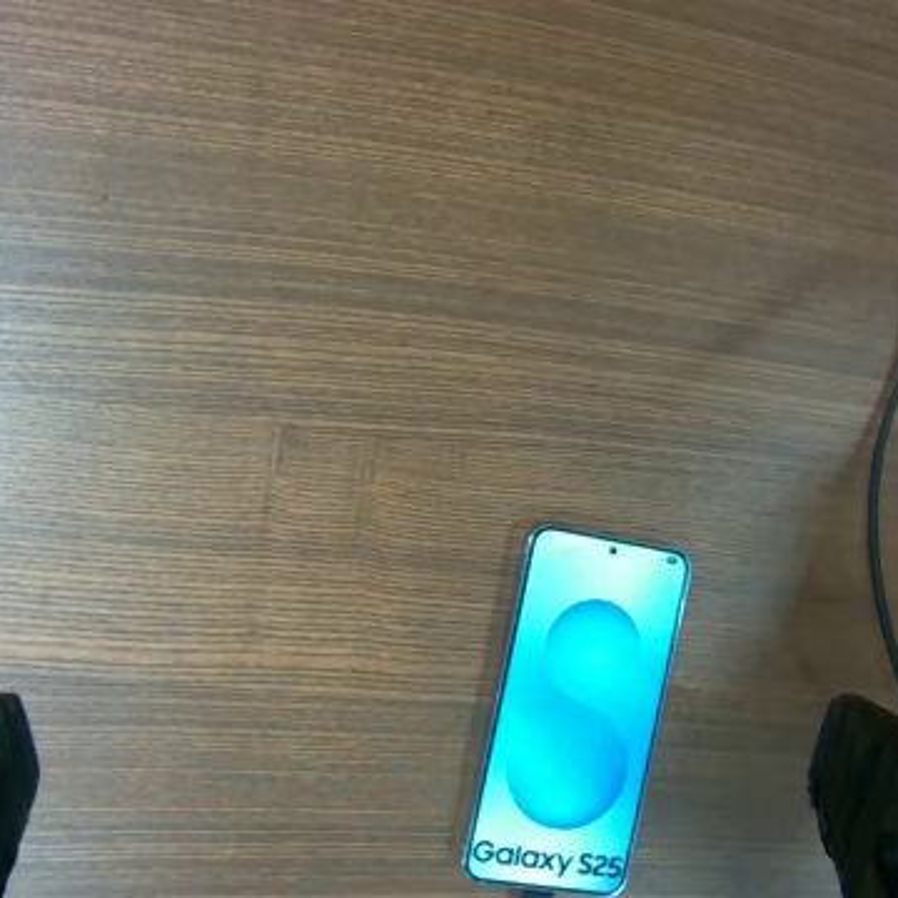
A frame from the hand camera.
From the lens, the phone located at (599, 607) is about 32.8 cm away.
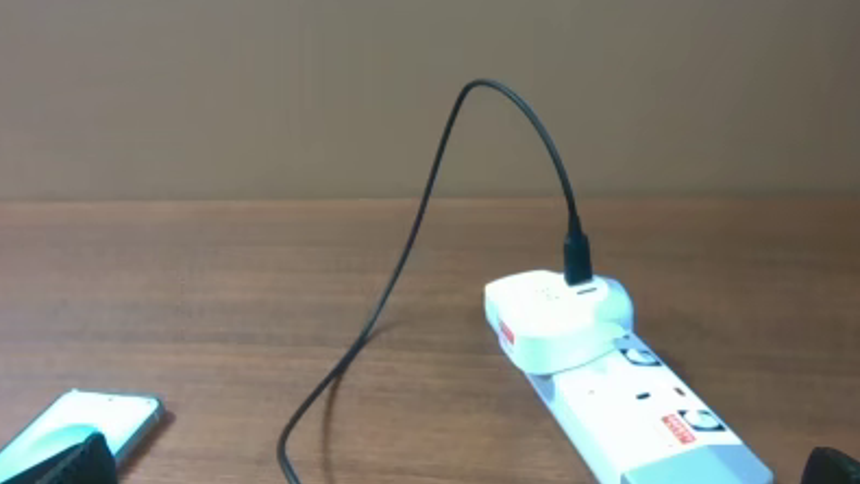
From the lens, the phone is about 39.6 cm away.
